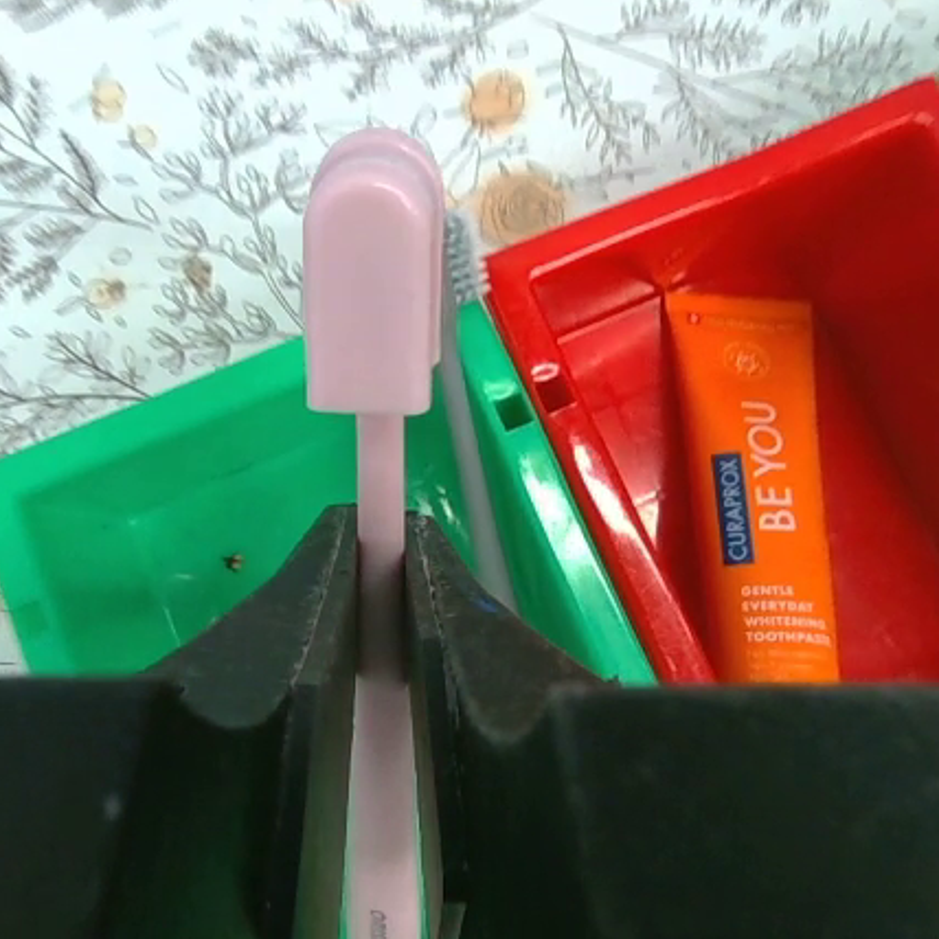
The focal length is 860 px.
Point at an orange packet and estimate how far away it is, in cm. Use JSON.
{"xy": [742, 347], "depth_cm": 25.6}
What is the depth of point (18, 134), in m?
0.284
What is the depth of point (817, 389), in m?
0.259
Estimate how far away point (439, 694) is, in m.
0.078
